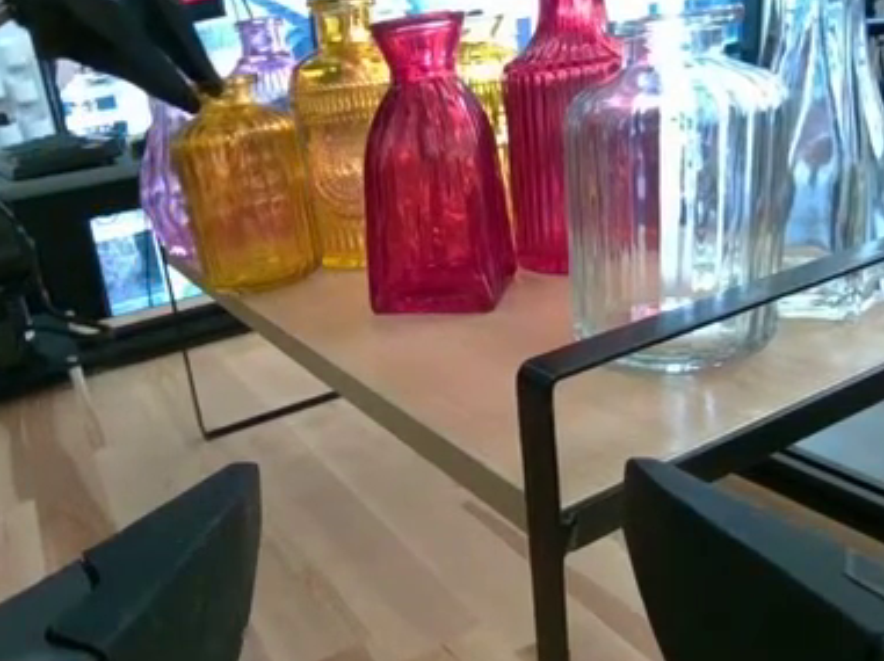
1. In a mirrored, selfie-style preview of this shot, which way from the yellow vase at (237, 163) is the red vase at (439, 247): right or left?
left
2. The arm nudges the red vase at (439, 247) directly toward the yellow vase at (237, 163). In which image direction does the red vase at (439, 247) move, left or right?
left
